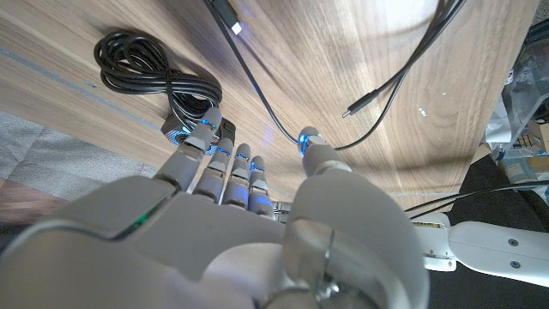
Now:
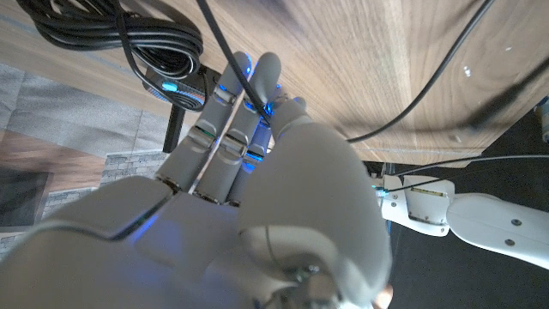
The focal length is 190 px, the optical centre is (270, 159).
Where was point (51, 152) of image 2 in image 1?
[45, 203]
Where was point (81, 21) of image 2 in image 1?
[137, 73]
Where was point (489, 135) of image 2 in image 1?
[458, 170]
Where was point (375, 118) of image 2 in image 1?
[360, 158]
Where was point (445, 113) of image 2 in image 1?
[417, 151]
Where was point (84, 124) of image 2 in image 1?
[85, 176]
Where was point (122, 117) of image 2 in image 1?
[123, 170]
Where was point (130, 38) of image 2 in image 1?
[173, 85]
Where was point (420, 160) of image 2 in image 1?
[409, 204]
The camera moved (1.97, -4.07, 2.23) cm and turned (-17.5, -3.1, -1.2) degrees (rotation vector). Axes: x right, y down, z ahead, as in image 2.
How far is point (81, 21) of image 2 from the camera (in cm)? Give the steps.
Match in image 1: (137, 73)
Lens distortion: small, but non-square pixels can throw off triangulation
Estimated depth: about 13.7 cm
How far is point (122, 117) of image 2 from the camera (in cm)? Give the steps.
Match in image 1: (123, 170)
Lens distortion: small
Corrected for the turn = (123, 170) rotated by (17.5, 3.1, 1.2) degrees = (135, 109)
Disparity in x = 135 - 122 = 13 px
Pixels from centre = 135 - 270 = -135 px
Depth = (focal length * move right - pixels from centre * move ahead) / disparity = (190 * 1.97 - (-135) * 2.23) / 13 = (374.3 - (-301.05)) / 13 = 675.35 / 13 = 52.0 cm
